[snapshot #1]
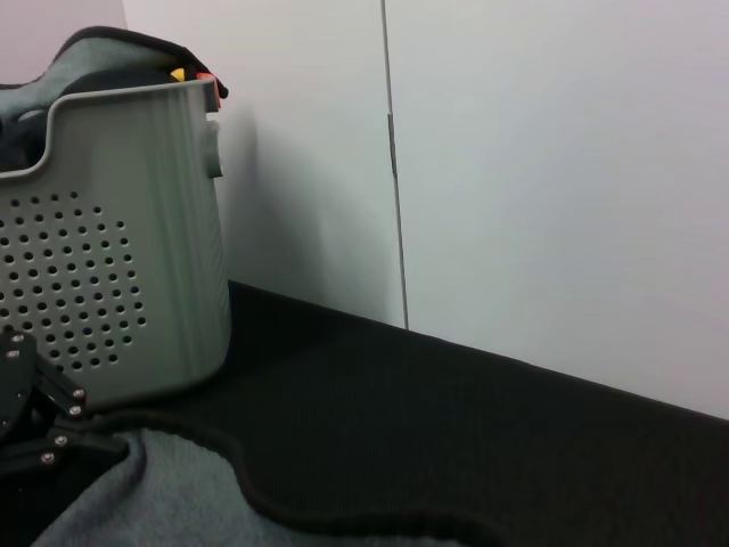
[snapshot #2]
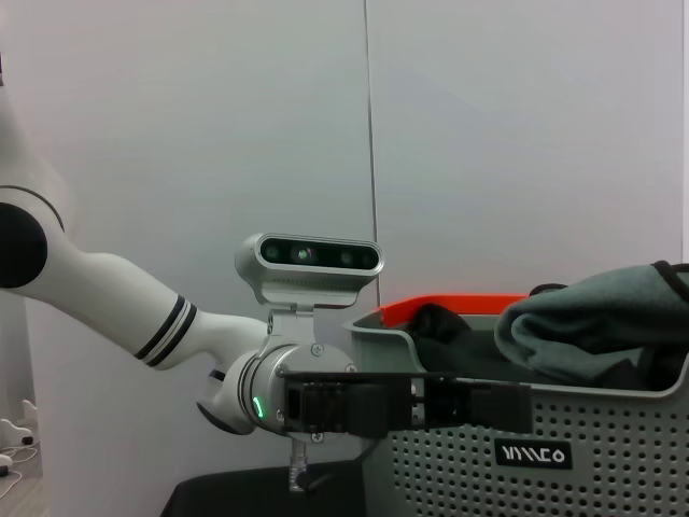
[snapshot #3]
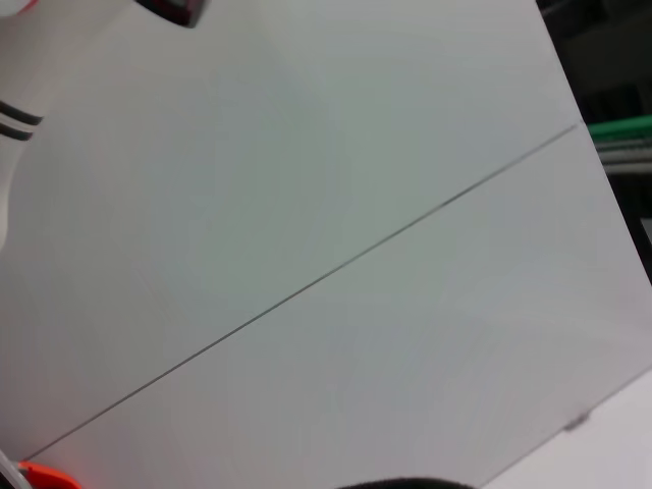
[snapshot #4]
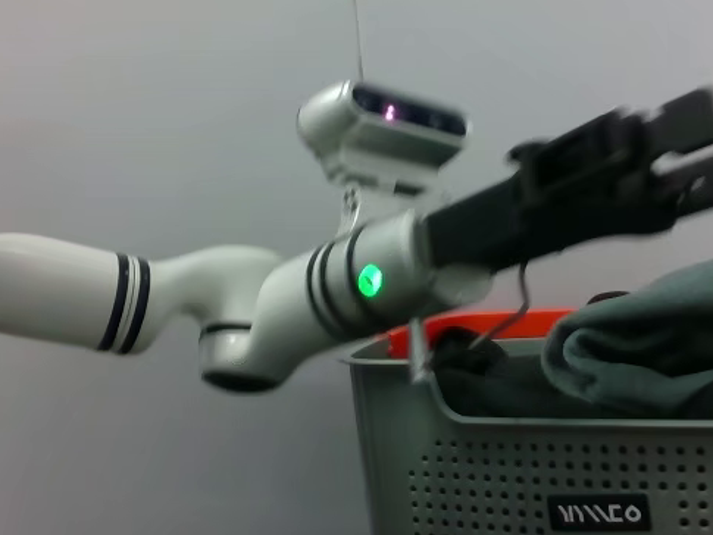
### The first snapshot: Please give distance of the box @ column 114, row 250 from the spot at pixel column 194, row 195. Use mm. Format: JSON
{"value_mm": 58}

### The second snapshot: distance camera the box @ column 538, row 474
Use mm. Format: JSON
{"value_mm": 512}

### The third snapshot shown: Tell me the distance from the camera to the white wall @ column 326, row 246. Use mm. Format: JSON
{"value_mm": 824}

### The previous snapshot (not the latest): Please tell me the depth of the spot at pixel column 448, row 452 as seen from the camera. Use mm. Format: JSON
{"value_mm": 891}

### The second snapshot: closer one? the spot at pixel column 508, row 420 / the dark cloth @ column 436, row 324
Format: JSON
{"value": "spot at pixel column 508, row 420"}

